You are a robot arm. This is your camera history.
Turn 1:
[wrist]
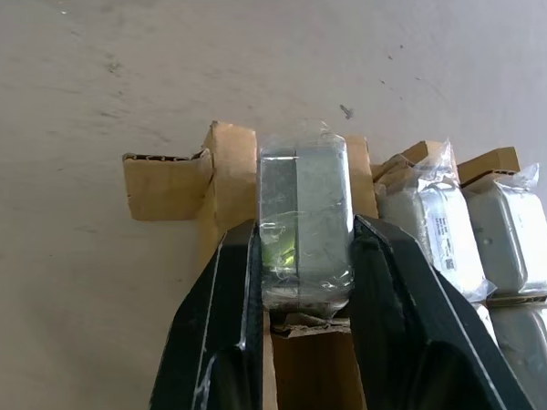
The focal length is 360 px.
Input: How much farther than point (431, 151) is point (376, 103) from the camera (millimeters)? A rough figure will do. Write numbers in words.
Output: fifty-three millimetres
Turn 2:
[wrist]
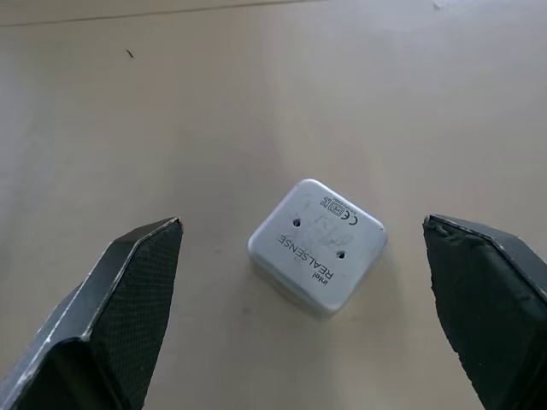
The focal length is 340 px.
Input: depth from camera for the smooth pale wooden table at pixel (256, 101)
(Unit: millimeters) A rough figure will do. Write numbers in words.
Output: one hundred seventy-nine millimetres
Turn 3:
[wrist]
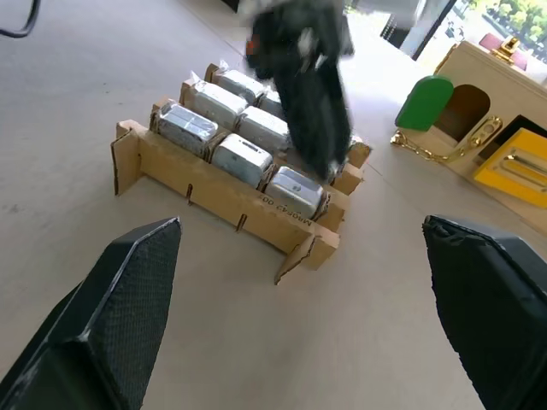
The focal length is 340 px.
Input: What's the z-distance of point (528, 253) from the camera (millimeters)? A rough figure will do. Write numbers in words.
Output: sixty-seven millimetres
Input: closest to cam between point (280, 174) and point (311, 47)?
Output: point (311, 47)
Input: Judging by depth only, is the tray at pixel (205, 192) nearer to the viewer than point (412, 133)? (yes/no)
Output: yes
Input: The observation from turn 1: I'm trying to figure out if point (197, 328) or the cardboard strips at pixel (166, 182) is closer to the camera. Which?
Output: point (197, 328)
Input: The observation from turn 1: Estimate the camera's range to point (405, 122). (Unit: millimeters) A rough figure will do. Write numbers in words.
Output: one hundred ninety-one millimetres
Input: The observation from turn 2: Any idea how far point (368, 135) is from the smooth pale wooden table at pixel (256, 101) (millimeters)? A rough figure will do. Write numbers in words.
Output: sixty millimetres
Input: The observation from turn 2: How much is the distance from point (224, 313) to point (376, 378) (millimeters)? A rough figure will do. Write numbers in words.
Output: fifty-six millimetres
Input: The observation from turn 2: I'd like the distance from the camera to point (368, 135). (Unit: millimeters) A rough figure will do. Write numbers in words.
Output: one hundred sixty-seven millimetres
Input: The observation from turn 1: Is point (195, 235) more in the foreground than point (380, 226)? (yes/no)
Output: no
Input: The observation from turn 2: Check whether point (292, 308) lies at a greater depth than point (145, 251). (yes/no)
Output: yes
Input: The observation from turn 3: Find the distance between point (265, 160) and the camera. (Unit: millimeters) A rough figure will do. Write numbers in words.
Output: two hundred fifty-five millimetres
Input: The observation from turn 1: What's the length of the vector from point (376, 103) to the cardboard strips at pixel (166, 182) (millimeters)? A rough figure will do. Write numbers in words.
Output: one hundred twenty-five millimetres
